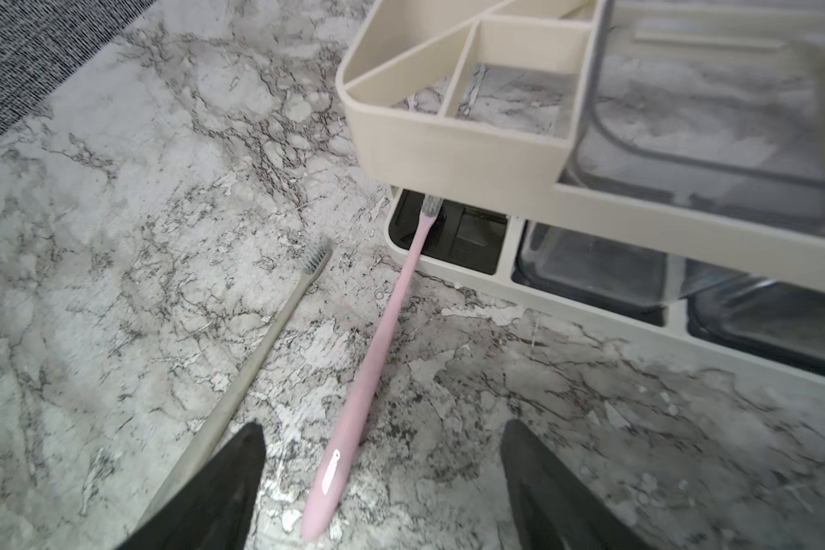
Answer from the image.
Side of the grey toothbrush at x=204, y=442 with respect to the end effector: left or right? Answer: The grey toothbrush at x=204, y=442? left.
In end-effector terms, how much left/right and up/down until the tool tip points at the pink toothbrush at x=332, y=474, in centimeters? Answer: That's 2.7 centimetres left and 6.9 centimetres down.
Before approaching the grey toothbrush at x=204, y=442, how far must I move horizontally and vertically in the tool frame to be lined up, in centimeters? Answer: Shift 10.1 centimetres left and 7.1 centimetres down.
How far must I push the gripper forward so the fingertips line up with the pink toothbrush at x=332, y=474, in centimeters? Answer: Roughly 3.3 centimetres.
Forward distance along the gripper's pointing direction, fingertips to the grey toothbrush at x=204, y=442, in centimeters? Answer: Around 5.0 centimetres forward.
